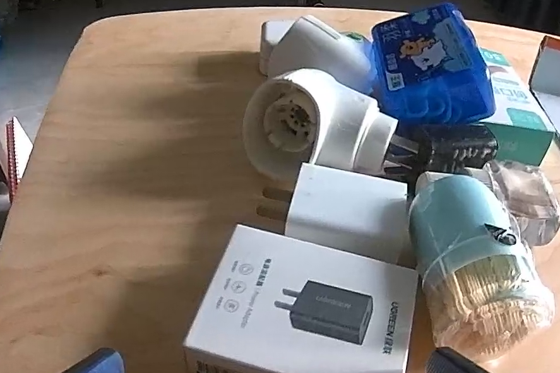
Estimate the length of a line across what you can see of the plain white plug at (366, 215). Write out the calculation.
Real size ~ 4.9 cm
Edge pixels: (292, 196), (408, 226)
Apparent size = sqrt((408 - 292)**2 + (226 - 196)**2) = 120 px
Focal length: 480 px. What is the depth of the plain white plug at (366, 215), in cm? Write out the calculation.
Distance = focal length * real size / apparent size = 480 * 4.9 / 120 = 19.6 cm
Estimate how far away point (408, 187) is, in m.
0.228
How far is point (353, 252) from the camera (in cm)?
18.9
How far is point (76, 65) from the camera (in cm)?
31.4
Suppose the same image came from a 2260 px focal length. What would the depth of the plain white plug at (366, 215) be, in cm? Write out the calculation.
Distance = focal length * real size / apparent size = 2260 * 4.9 / 120 = 92.3 cm
